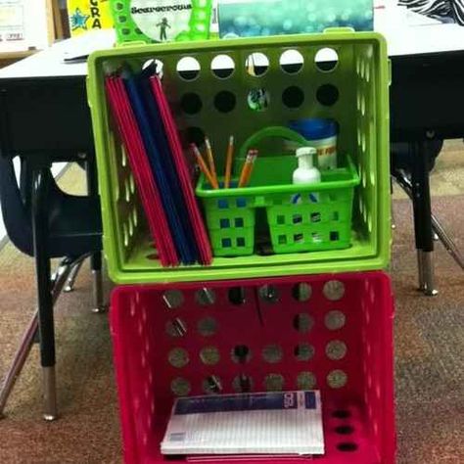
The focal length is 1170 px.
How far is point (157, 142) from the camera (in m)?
1.738
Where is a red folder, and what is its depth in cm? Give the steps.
Pixel: (141, 170)
Edge pixels: (112, 76), (170, 264)
Apparent size = sqrt((170 - 112)**2 + (264 - 76)**2) = 197 px
Physical size ~ 29.3 cm
Distance from the camera = focal length * physical size / apparent size = 1170 * 29.3 / 197 = 174.0 cm
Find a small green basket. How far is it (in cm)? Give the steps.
Pixel: (281, 204)
Edge pixels: (205, 209), (351, 200)
Apparent size = sqrt((351 - 205)**2 + (209 - 200)**2) = 146 px
Physical size ~ 22.6 cm
Distance from the camera = focal length * physical size / apparent size = 1170 * 22.6 / 146 = 181.1 cm
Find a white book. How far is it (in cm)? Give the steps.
Pixel: (247, 424)
Edge pixels: (166, 430), (321, 422)
Apparent size = sqrt((321 - 166)**2 + (430 - 422)**2) = 155 px
Physical size ~ 26.8 cm
Distance from the camera = focal length * physical size / apparent size = 1170 * 26.8 / 155 = 202.3 cm
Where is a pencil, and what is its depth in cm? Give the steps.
Pixel: (229, 162)
Edge pixels: (226, 188), (232, 135)
Apparent size = sqrt((232 - 226)**2 + (188 - 135)**2) = 53 px
Physical size ~ 8.7 cm
Distance from the camera = focal length * physical size / apparent size = 1170 * 8.7 / 53 = 192.1 cm
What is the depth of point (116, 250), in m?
1.768
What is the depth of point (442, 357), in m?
2.433
